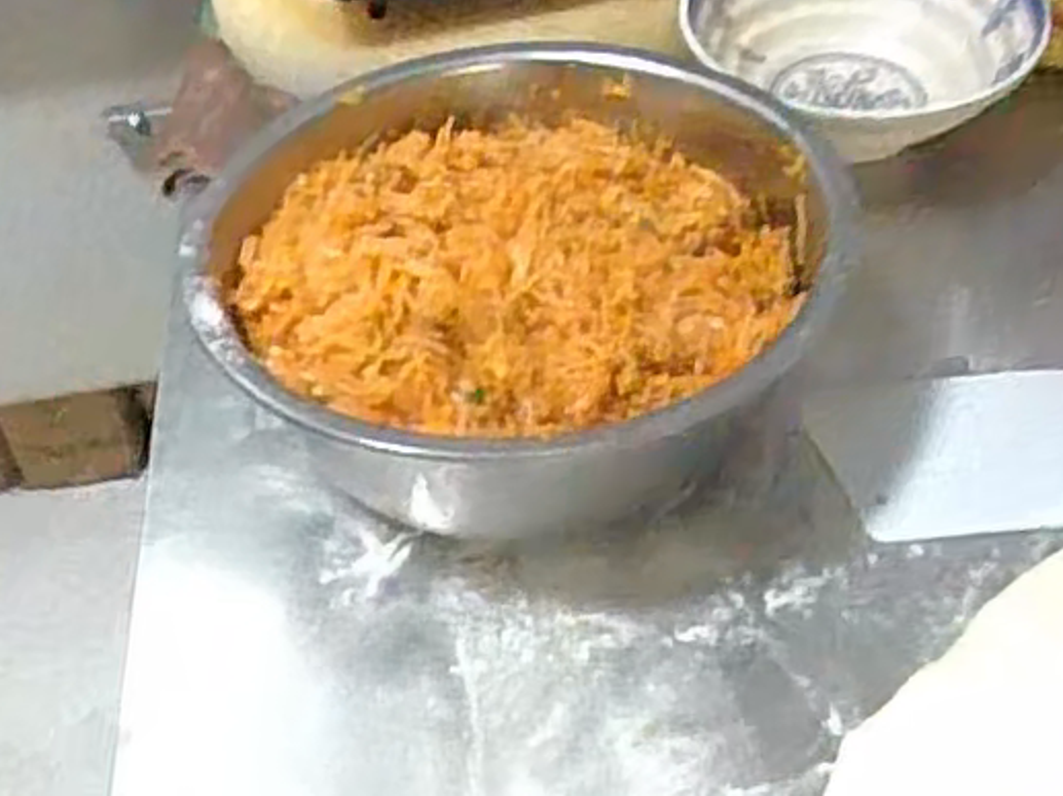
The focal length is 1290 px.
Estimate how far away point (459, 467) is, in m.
0.555
